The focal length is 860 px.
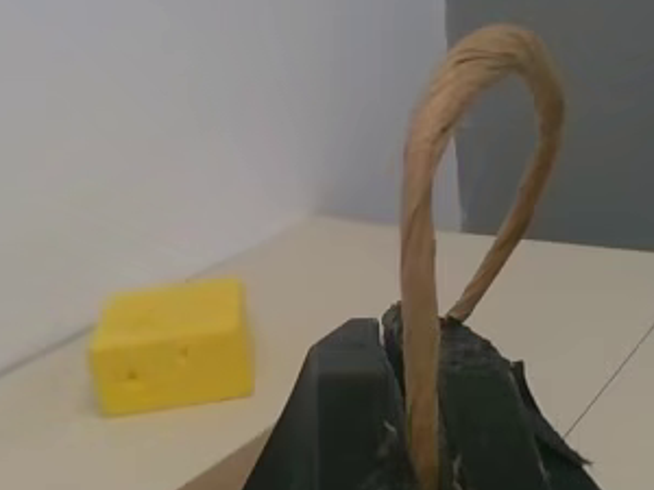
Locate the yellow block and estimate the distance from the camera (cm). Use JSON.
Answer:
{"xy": [175, 347], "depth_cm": 53.8}

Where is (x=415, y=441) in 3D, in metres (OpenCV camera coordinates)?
(0.007, 0.015, 0.067)

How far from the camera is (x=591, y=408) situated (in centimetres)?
48.1

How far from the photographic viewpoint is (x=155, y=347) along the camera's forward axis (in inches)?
21.16

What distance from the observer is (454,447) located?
0.217ft

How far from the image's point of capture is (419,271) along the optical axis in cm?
7.5

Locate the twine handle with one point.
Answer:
[467, 188]

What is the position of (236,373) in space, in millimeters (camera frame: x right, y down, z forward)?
(-57, 82, 547)

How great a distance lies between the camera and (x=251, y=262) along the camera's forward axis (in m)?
0.77

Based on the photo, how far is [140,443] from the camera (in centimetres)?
51.5

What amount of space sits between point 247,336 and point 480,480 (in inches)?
20.14

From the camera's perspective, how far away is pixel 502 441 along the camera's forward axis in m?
0.07

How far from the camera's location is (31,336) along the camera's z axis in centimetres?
65.1
